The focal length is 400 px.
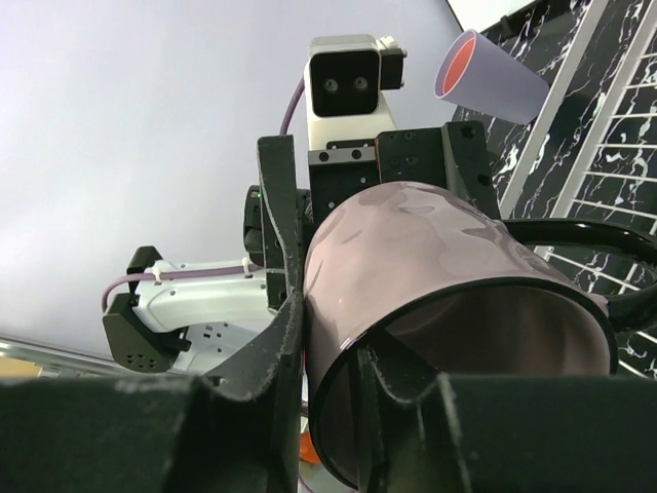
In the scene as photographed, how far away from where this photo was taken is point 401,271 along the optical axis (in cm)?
10.2

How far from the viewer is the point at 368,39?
0.770 feet

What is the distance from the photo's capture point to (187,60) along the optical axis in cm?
69.1

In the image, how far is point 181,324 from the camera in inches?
16.05

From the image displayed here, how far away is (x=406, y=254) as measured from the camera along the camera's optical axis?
0.352 ft

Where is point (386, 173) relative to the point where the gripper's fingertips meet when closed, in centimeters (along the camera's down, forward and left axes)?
(-6.5, 8.8, -3.3)

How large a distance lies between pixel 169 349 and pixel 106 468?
0.45 m

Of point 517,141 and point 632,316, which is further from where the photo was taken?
point 517,141

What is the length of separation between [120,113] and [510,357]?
2.478ft

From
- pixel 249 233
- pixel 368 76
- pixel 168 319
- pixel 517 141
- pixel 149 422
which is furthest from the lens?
pixel 517 141

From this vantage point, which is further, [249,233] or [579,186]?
[579,186]

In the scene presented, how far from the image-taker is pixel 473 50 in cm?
46.6

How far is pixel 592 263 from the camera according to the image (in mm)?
381

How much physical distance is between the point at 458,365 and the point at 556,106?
1.507ft

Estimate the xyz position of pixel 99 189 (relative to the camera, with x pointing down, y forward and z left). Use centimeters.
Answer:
(-11.2, 72.4, 42.4)

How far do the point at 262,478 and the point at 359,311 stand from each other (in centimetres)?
4.7

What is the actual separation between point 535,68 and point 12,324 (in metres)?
1.00

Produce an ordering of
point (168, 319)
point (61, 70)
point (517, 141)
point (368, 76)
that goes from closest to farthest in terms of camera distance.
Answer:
1. point (368, 76)
2. point (168, 319)
3. point (517, 141)
4. point (61, 70)

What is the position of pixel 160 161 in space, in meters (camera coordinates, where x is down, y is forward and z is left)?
(-0.163, 0.729, 0.314)

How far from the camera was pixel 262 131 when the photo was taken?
742 millimetres

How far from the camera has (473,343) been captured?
0.509ft

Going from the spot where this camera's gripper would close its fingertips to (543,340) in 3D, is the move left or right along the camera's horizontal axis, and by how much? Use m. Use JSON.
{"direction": "right", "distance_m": 0.072}

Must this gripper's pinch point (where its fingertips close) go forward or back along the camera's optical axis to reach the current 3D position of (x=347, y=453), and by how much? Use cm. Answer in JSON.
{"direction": "back", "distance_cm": 2.8}

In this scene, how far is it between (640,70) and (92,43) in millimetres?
769

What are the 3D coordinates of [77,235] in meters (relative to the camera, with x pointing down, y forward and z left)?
(-0.028, 0.740, 0.474)

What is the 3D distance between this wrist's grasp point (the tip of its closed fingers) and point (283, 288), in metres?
0.09

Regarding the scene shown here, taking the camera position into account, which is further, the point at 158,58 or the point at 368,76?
the point at 158,58
